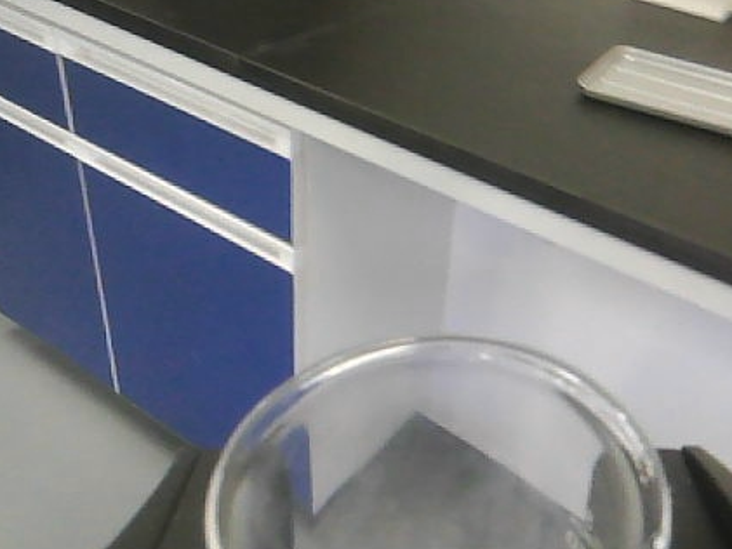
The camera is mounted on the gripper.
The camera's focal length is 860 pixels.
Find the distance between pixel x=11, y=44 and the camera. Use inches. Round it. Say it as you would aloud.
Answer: Forty-six inches.
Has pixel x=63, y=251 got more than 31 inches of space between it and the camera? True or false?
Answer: True.
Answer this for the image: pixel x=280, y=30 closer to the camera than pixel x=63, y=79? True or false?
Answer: True.
